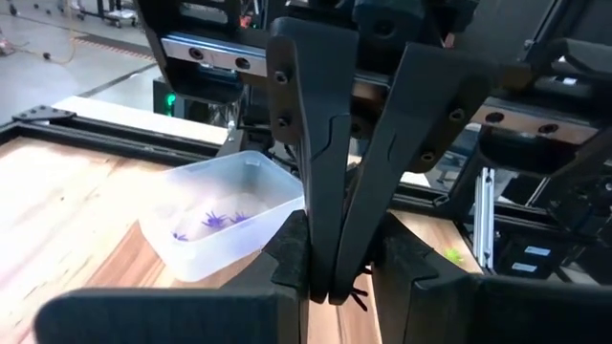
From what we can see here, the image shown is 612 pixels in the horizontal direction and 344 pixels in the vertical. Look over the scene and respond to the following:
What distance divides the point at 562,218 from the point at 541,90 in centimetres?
60.5

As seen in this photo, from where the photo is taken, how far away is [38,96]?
2.473 m

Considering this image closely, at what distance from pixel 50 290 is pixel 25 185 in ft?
0.626

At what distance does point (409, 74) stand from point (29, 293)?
371 millimetres

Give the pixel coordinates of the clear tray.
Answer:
(191,250)

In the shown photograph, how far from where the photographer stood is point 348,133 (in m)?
0.092

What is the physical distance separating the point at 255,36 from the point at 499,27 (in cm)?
42.4

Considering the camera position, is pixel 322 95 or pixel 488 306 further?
pixel 322 95

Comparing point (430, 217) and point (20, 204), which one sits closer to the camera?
point (20, 204)

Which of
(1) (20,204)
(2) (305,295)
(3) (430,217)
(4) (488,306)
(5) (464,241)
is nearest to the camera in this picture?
(4) (488,306)

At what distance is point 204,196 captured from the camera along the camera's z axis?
1.456 feet

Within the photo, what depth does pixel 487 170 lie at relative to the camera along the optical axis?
19.20 inches

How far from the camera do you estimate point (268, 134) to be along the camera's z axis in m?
0.482

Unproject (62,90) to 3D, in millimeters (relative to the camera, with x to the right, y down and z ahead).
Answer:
(-2121, -729, 2649)

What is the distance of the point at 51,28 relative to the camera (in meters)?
4.135

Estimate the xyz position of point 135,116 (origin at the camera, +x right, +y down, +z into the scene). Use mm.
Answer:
(-345, -117, 615)

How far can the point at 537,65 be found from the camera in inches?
4.38

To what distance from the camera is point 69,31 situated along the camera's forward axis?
161.05 inches
